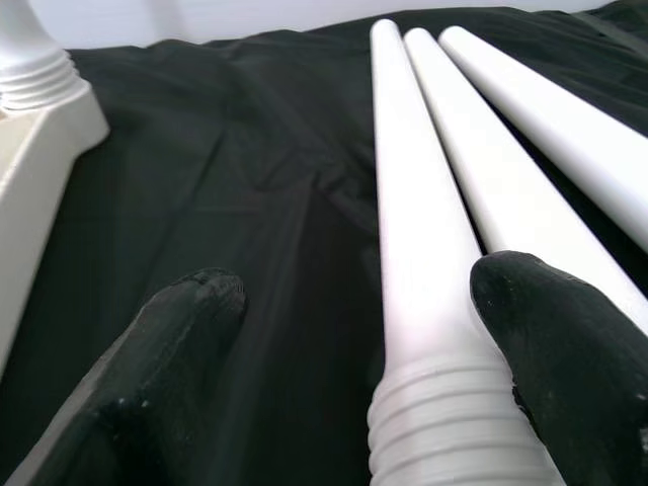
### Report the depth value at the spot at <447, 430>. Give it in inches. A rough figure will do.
3in.

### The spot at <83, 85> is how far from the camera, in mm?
266mm.

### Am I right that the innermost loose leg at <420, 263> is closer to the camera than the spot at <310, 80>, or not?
Yes.

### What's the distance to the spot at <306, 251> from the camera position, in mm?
192mm.

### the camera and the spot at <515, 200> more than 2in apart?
Yes.

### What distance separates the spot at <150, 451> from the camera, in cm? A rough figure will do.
6cm.

